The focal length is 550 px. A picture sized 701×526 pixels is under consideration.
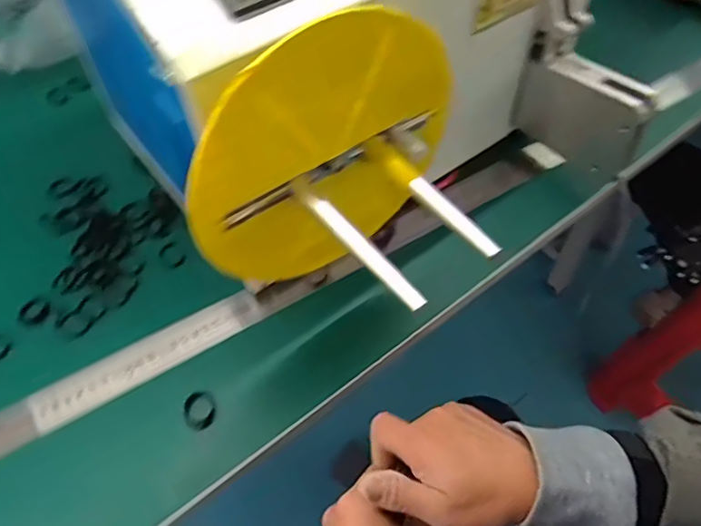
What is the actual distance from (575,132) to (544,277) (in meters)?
0.92

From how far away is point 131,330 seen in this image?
1.631 feet

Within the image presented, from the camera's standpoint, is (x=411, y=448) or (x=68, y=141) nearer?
(x=411, y=448)

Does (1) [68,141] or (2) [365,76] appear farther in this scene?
(1) [68,141]

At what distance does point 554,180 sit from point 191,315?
1.325 feet

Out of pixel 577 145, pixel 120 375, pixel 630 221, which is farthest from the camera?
pixel 630 221

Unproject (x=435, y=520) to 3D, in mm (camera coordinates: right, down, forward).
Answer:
(49, 149, 318)

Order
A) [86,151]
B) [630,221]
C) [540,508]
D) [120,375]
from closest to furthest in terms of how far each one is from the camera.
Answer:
1. [540,508]
2. [120,375]
3. [86,151]
4. [630,221]

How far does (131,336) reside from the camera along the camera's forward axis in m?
0.50

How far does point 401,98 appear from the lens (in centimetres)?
35.6

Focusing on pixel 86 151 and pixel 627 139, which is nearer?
pixel 627 139

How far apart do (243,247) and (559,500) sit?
25.2 centimetres

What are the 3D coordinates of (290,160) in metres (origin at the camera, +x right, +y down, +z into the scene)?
(-0.036, -0.062, 0.331)

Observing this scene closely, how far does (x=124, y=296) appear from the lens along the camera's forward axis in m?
0.50

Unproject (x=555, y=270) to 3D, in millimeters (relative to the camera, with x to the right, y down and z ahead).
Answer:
(497, 18, 1332)

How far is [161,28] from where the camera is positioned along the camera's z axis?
313 mm

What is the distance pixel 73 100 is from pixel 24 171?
11.3 centimetres

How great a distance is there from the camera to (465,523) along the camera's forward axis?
0.31 metres

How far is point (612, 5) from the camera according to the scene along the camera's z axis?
96.7cm

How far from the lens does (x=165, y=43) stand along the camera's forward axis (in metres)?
0.31

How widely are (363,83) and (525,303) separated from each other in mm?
1276

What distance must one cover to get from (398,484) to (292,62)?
0.25m

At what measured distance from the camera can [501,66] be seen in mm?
544
